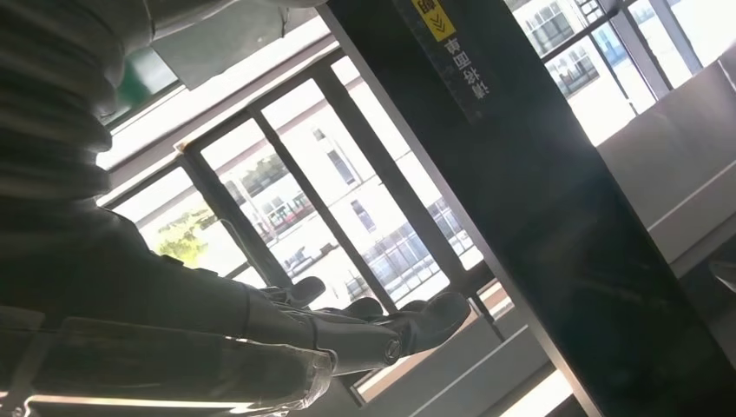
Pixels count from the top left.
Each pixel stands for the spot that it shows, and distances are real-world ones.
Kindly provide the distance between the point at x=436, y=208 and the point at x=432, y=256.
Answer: 25.1cm.
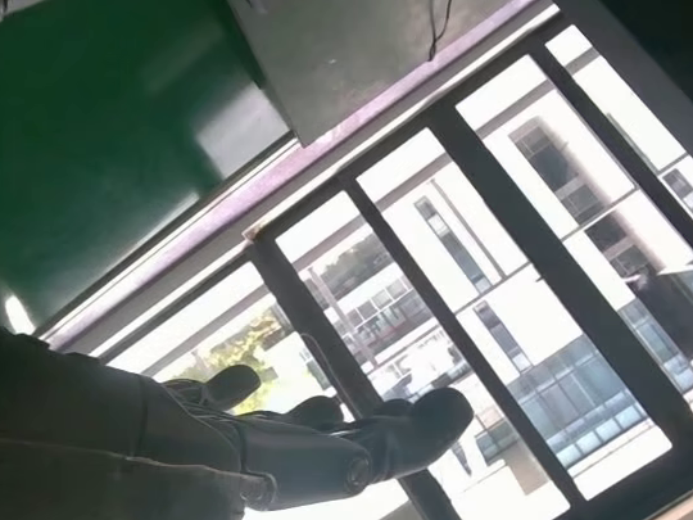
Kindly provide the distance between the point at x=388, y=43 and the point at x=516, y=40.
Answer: 162.6cm.
